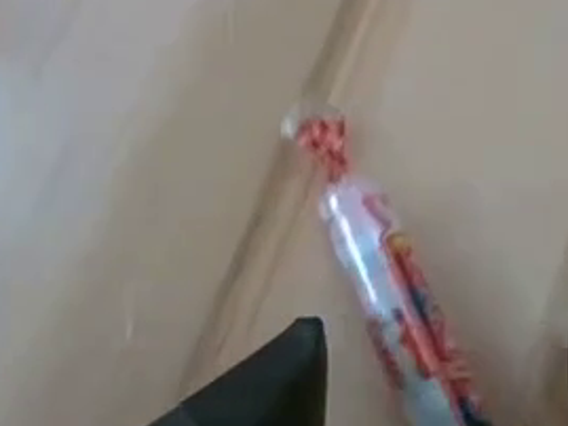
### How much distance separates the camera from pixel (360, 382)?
11.8 centimeters

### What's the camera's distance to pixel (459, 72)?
12.9 centimeters

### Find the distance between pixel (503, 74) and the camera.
12.7 centimeters

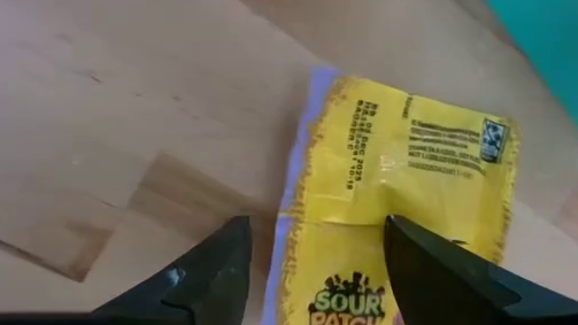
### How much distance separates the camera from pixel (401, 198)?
10.6 centimeters

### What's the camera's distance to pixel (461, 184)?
11.0 centimeters

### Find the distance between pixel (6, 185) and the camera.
9.6 centimeters

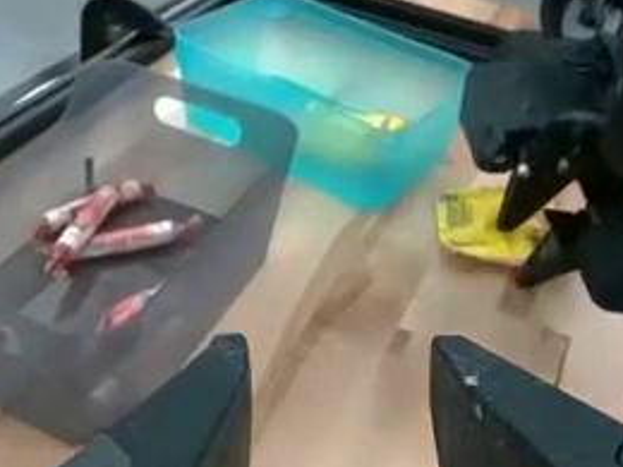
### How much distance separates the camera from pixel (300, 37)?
60.7 centimeters

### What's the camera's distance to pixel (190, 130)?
45.3 centimeters

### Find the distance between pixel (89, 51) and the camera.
63.6 centimeters

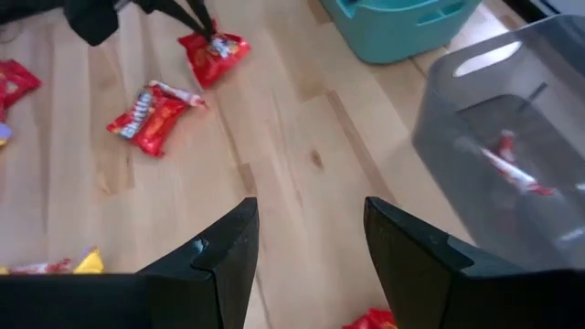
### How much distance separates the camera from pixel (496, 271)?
5.8 centimeters

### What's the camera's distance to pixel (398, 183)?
26.1 centimeters

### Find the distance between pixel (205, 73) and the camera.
32.2 centimeters

